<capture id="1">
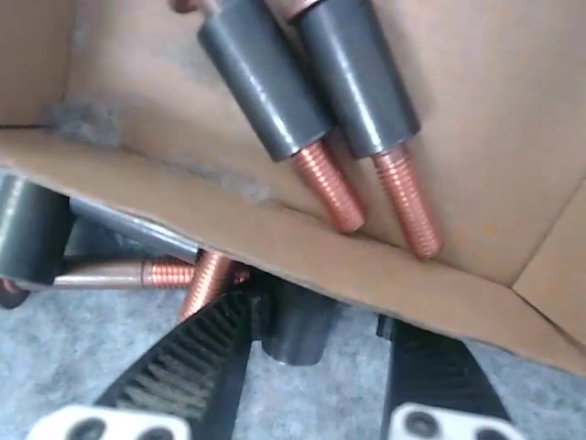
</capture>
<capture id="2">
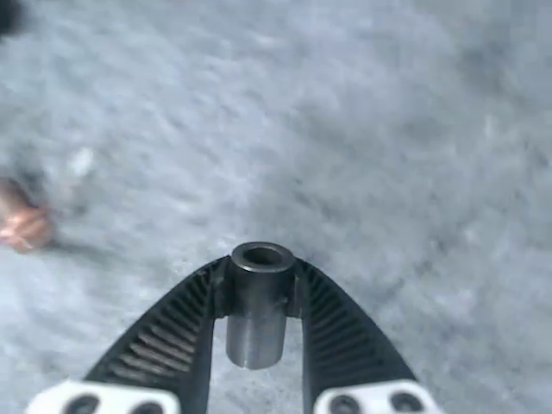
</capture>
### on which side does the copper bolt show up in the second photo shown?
left

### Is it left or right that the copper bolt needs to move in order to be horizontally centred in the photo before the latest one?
left

